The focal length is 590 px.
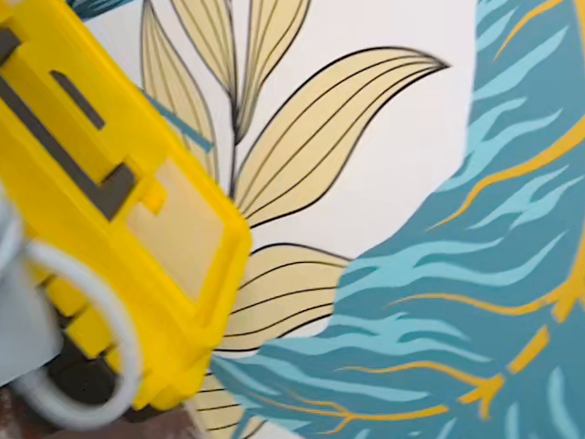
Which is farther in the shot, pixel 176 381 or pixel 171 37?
pixel 171 37

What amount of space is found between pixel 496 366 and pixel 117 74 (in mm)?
368

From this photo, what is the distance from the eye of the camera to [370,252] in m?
0.557

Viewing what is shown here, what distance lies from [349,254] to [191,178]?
0.580 feet

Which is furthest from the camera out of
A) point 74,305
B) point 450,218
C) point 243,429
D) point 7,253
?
point 243,429

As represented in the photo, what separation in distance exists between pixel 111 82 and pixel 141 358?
0.625 ft

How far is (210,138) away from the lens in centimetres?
58.1

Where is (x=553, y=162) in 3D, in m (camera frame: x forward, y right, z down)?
(0.509, 0.173, -0.037)

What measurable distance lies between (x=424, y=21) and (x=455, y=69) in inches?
1.65

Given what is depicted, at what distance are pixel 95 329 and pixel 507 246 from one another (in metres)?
0.331

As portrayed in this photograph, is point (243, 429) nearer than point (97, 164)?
No

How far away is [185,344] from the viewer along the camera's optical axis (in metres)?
0.360

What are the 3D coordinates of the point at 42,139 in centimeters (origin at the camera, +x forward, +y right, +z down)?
(32.9, -14.7, -4.5)

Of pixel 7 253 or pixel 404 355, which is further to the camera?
pixel 404 355

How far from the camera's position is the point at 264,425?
61.7 centimetres

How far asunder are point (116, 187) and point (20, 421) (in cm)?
20.0

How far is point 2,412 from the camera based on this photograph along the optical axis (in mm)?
410

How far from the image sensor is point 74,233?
32.6 cm

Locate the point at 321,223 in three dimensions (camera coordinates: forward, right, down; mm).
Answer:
(565, 20, 4)

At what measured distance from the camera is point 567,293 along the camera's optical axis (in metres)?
0.521

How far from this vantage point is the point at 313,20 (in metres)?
0.537

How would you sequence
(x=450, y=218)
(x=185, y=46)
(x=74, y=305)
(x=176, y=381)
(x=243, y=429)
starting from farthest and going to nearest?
(x=243, y=429) > (x=185, y=46) > (x=450, y=218) > (x=176, y=381) > (x=74, y=305)

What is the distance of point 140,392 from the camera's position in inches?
13.92
